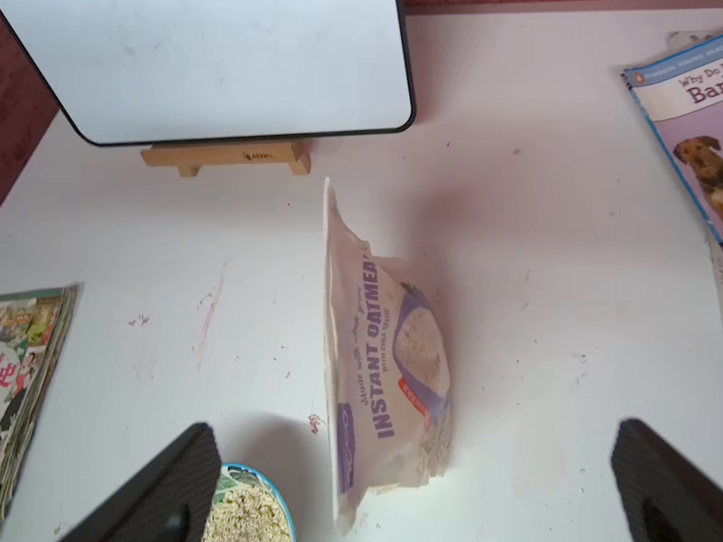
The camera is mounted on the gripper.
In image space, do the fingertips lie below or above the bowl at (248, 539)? In the shot, the fingertips are above the bowl at (248, 539).
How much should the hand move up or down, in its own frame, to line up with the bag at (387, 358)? The gripper should go 8.8 cm down.
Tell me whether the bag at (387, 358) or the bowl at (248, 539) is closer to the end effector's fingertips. Should be the bag.
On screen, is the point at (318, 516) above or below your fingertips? The point at (318, 516) appears below the fingertips in the 2D image.
